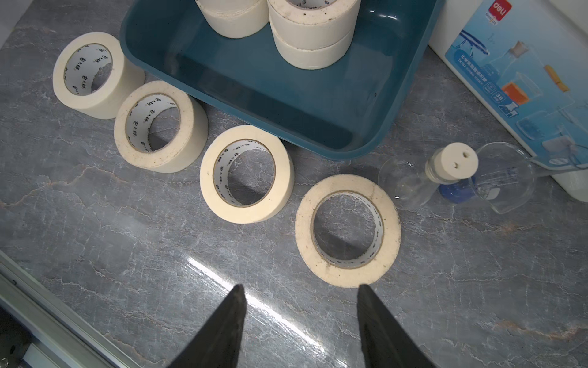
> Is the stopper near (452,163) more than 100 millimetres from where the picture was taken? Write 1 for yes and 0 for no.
1
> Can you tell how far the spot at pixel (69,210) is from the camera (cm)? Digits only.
31.5
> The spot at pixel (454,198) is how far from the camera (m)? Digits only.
0.251
